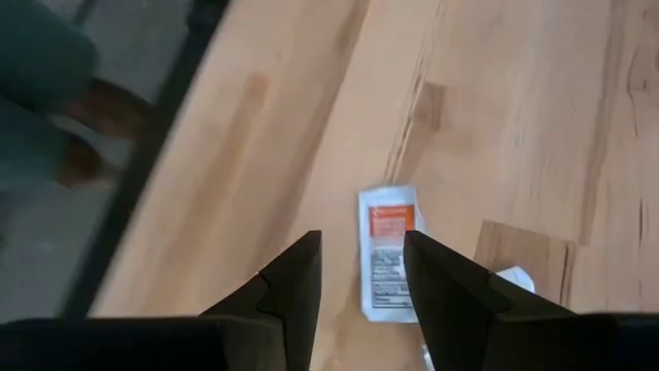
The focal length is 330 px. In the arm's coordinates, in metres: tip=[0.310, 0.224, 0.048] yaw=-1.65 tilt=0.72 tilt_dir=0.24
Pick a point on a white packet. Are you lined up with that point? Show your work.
White packet: at (389, 215)
Going straight down, the gripper lands at: (389, 259)
Error right in the image ≈ 0.001 m
Error up in the image ≈ 0.021 m
Image right, in the arm's axes = (cos(yaw), sin(yaw)) = (cos(-1.65), sin(-1.65)) = (-0.079, -0.997)
Image up, in the arm's axes = (-sin(yaw), cos(yaw)) = (0.997, -0.079)
Move = error right × image right + error up × image up = 0.001 × (-0.079, -0.997) + 0.021 × (0.997, -0.079) = (0.021, -0.003) m
New position = tip + move = (0.310, 0.224) + (0.021, -0.003) = (0.331, 0.221) m
Distance to move = √(0.021² + (-0.003)²) = 0.021 m
Lined up (within 0.02 m)? 0.021 ≥ 0.02, so no
